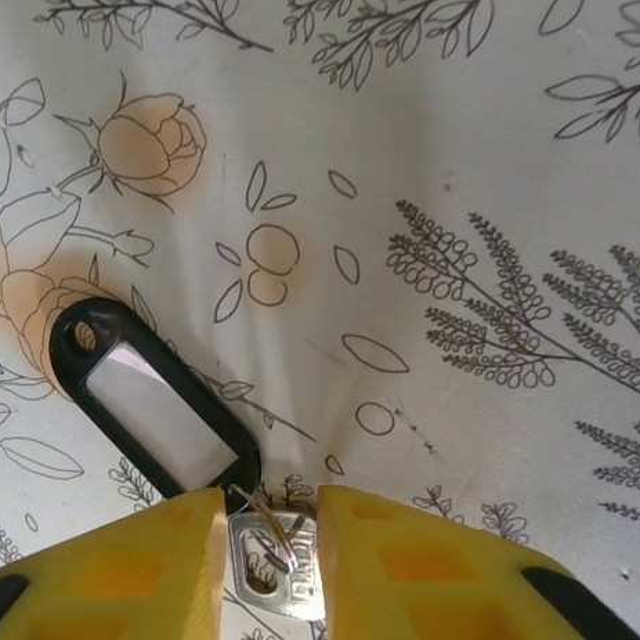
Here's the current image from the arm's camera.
To swap the places of the white label at (158, 391) and the silver key at (282, 581), which way in the image must the white label at (158, 391) move, left or right? right
Would pulling the white label at (158, 391) toward the silver key at (282, 581) mean dragging it to the right in the image? yes
If you slide a card upward over the picture from the bottom, which of the white label at (158, 391) or the silver key at (282, 581) disappears sooner? the silver key
